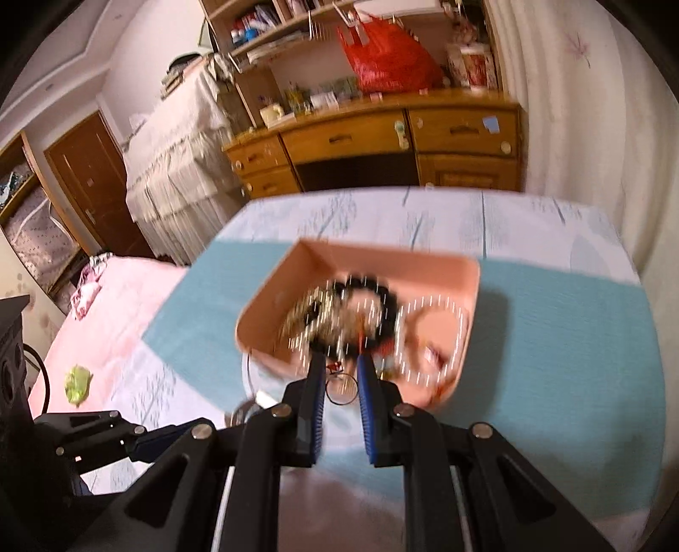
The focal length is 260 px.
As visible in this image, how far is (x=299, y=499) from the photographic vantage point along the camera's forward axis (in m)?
0.14

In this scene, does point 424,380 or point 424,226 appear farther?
point 424,226

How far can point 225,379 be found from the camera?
0.750ft

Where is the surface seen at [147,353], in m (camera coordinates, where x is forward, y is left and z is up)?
(0.295, 0.281, -0.089)

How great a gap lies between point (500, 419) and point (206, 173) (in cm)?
135.8

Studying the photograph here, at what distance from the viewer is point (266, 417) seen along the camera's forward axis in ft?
0.23

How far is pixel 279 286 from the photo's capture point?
9.46 inches

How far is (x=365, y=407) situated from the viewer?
78mm

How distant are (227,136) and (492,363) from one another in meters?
1.41

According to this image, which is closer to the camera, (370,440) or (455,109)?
(370,440)

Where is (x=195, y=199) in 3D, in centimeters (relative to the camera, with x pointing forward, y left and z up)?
(118.3, 78.6, 50.0)

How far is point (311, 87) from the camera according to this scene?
1068 mm

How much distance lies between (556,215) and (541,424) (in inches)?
10.27

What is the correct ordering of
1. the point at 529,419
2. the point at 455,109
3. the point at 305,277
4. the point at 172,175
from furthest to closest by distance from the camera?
the point at 172,175 > the point at 455,109 > the point at 305,277 > the point at 529,419

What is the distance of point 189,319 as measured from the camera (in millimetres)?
310

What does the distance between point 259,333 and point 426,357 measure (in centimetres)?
14.3

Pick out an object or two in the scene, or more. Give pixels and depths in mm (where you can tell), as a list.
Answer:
- pink box [381,263]: 232 mm
- pale blue tablecloth [530,216]: 249 mm
- thin dark ring [329,392]
- green scrap [77,384]
- pink bed [106,305]

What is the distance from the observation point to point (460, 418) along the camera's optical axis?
0.15m
